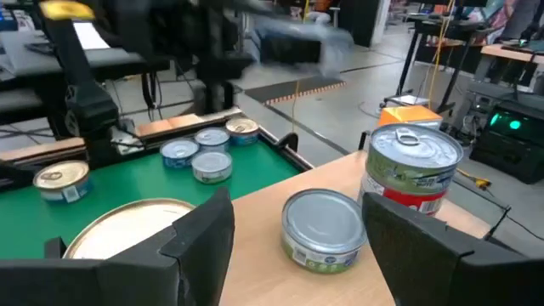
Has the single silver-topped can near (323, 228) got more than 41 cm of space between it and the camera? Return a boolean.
false
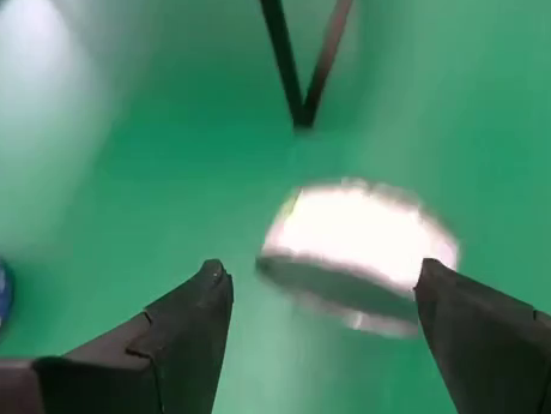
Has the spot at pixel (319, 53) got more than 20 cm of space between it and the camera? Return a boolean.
true
